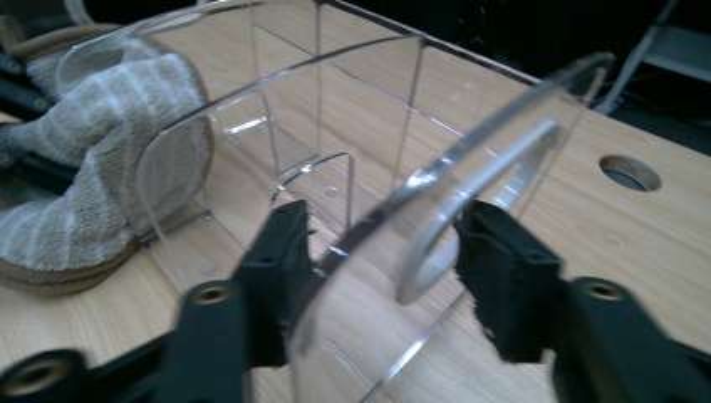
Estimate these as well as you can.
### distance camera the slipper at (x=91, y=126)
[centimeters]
18 centimeters

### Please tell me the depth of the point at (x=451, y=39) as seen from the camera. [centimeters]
154 centimeters

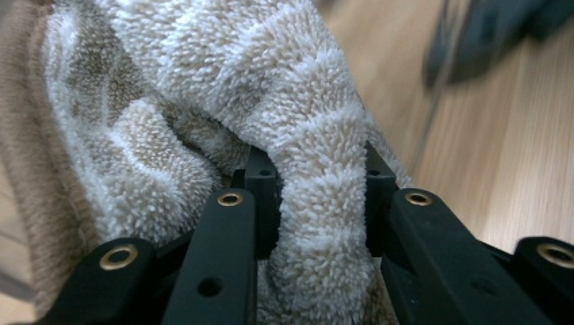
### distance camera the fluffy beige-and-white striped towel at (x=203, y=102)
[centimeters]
9 centimeters

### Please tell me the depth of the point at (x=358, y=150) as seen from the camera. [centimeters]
8 centimeters

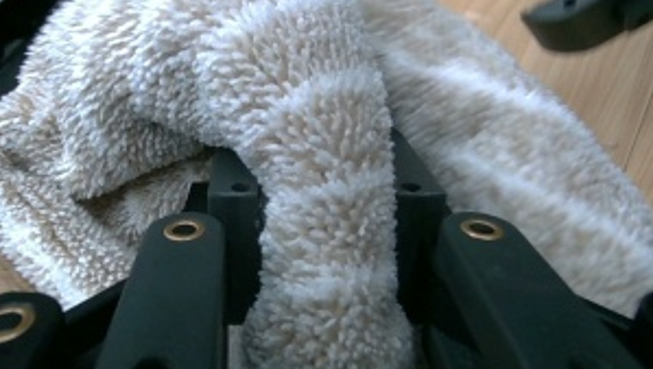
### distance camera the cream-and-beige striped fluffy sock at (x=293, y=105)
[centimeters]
8 centimeters

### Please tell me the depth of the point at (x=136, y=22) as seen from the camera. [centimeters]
8 centimeters

